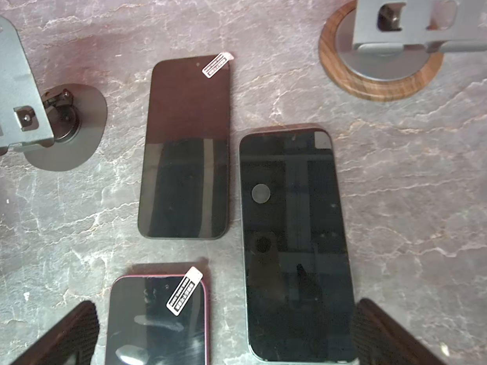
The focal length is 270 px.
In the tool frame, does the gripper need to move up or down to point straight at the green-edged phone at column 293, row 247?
Shift down.
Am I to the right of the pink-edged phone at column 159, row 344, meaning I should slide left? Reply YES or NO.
YES
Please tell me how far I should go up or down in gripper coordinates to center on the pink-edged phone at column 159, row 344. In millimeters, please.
It's 92 millimeters down.
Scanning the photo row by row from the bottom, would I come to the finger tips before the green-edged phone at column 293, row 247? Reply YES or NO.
YES.
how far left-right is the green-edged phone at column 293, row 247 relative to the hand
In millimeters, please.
Close to 52 millimeters to the right.
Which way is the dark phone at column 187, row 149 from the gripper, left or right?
The dark phone at column 187, row 149? left.
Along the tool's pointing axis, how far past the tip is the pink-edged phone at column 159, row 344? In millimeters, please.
47 millimeters more.
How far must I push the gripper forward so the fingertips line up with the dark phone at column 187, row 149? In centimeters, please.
The dark phone at column 187, row 149 is 13.7 centimeters ahead.
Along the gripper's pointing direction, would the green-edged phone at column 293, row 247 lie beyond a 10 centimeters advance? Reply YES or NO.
NO
